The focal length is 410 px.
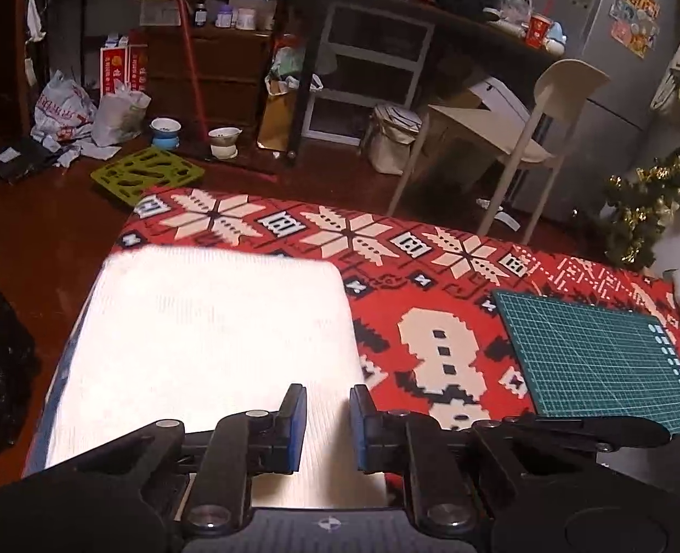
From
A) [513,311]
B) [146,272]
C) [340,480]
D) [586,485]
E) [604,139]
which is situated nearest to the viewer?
[586,485]

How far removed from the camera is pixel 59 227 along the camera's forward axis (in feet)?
3.383

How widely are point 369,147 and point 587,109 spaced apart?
948 mm

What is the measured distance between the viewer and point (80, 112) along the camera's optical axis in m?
1.389

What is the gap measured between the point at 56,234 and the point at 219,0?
103.8cm

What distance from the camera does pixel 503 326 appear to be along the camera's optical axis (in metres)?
0.348

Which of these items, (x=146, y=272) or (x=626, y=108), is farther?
(x=626, y=108)

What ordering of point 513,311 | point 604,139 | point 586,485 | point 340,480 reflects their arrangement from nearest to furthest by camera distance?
point 586,485 < point 340,480 < point 513,311 < point 604,139

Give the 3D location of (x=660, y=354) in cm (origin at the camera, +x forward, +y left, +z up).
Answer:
(38.0, -39.5, -8.7)

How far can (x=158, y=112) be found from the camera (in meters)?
1.440

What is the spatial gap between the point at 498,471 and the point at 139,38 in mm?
1797

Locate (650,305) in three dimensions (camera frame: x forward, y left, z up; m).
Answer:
(0.462, -0.447, -0.033)

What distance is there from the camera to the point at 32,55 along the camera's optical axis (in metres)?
1.106

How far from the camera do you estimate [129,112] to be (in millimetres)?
1367

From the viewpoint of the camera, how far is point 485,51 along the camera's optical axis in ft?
4.619

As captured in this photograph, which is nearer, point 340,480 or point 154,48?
point 340,480

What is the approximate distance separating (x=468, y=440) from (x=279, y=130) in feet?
5.218

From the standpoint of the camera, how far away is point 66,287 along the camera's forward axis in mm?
876

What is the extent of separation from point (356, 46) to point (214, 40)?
597 millimetres

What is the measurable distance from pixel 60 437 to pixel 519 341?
1.128ft

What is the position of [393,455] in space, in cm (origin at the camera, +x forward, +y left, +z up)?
(10.4, -1.5, -4.9)

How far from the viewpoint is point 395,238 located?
1.345 ft

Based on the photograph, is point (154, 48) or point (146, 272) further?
point (154, 48)
